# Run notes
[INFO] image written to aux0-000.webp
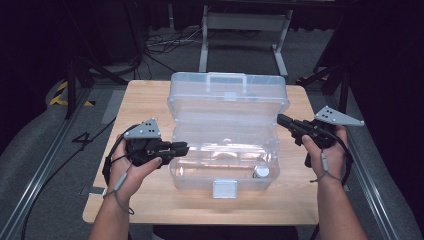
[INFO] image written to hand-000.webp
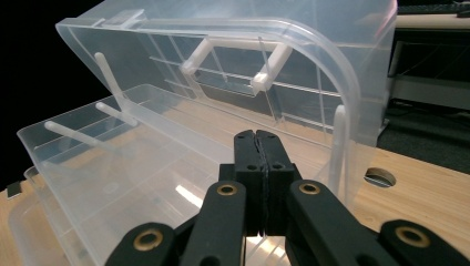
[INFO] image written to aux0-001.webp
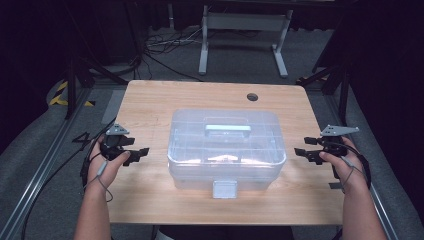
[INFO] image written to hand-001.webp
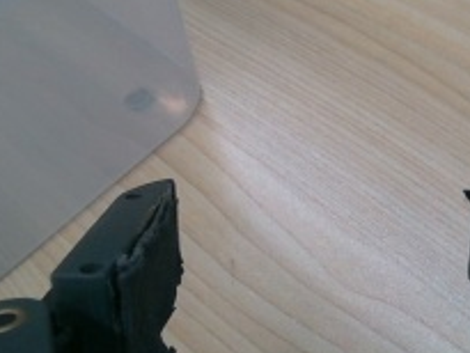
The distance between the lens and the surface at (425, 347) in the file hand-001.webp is 0.15 m.
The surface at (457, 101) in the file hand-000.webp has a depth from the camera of 1.33 m.
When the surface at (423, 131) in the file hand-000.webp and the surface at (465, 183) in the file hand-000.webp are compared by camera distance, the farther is the surface at (423, 131) in the file hand-000.webp.
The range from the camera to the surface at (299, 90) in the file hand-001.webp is 0.22 m.
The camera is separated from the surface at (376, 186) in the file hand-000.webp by 0.39 m.
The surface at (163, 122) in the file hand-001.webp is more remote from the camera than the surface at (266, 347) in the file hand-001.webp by 0.04 m.
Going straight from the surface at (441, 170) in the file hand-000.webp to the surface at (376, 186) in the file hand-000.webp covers 0.12 m.
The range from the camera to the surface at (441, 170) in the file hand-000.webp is 0.40 m.
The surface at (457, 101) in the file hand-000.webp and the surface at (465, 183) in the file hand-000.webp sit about 1.32 m from each other.
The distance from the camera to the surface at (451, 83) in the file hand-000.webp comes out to 1.31 m.
